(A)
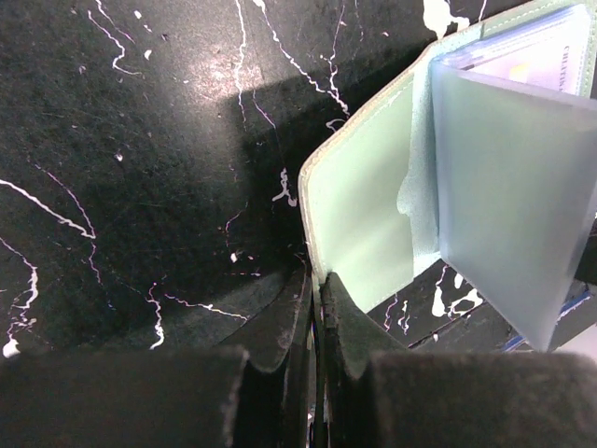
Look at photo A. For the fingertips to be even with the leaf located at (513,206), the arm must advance 0.7 centimeters.
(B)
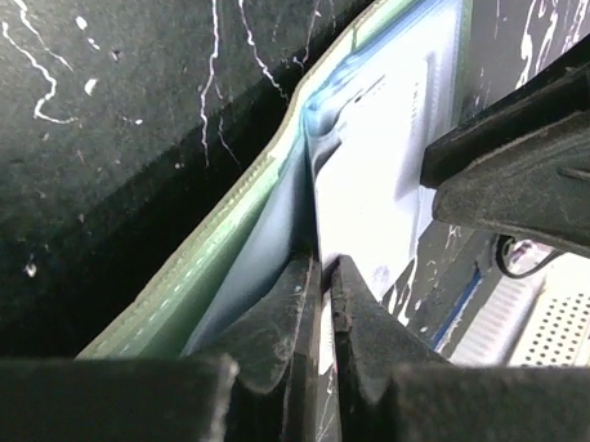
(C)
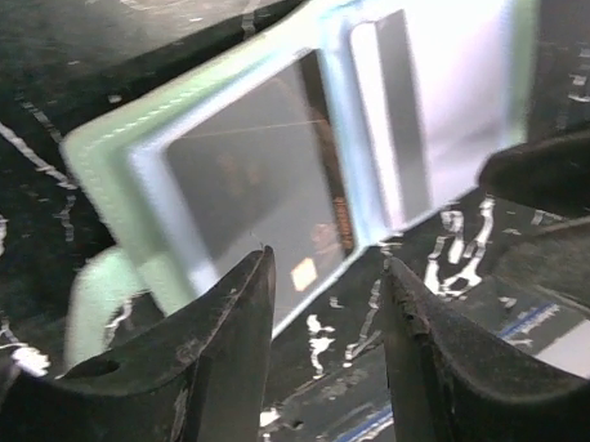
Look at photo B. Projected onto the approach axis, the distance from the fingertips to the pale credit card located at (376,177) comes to 2.0 centimeters.
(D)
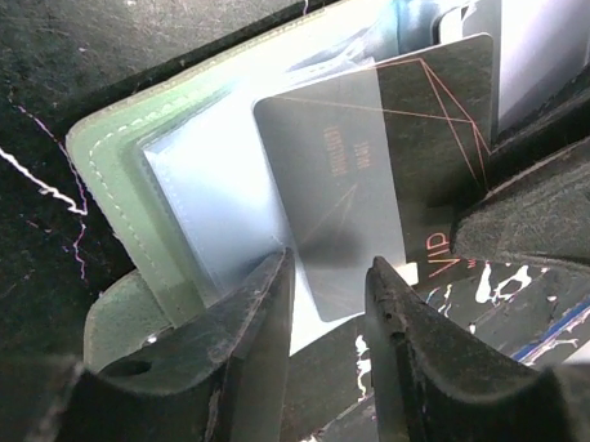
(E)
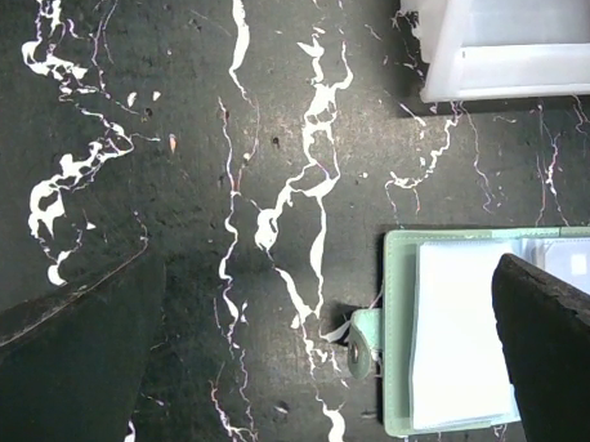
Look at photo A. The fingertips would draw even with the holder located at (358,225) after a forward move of 1.8 centimeters.
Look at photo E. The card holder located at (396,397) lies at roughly 28.1 centimeters from the camera.
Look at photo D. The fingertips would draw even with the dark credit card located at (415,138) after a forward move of 1.8 centimeters.
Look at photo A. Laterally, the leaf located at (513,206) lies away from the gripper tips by 6.4 centimeters to the right.
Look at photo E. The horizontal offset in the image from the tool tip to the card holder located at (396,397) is 3.4 centimeters to the right.
